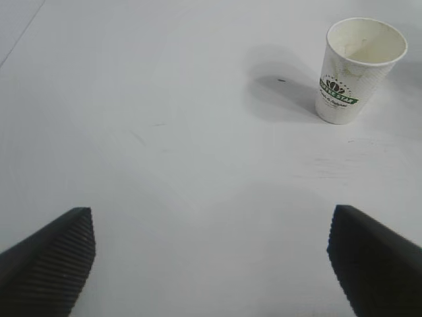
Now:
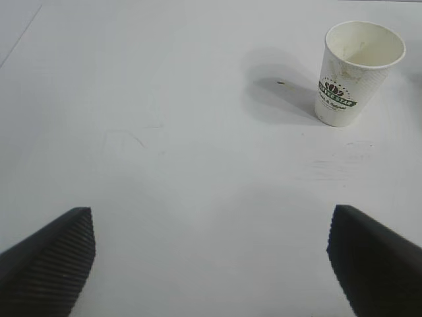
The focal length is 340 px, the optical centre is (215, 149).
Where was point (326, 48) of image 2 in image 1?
[328, 45]
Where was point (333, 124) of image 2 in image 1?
[334, 122]
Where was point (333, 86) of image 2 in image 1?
[334, 84]
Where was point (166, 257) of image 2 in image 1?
[166, 255]
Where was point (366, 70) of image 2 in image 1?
[368, 68]
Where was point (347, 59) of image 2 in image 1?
[348, 57]
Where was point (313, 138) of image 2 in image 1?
[314, 136]
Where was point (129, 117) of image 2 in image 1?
[129, 116]
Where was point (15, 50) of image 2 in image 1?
[15, 48]
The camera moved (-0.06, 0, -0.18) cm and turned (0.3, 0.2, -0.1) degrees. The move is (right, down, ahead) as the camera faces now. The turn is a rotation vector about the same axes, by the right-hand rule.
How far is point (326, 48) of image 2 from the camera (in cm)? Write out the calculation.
Same point in image 1: (328, 45)
Lens distortion: small
Corrected for the turn = (328, 45) rotated by (-0.3, -0.2, 0.1) degrees = (327, 47)
Parallax in x = 327 - 326 = 1 px, too small to triangulate
Estimated depth ≈ 38.6 cm
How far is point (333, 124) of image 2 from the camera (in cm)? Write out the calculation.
Same point in image 1: (334, 122)
Lens distortion: small
Corrected for the turn = (334, 122) rotated by (-0.3, -0.2, 0.1) degrees = (333, 124)
Parallax in x = 333 - 333 = 0 px, too small to triangulate
Estimated depth ≈ 46.5 cm
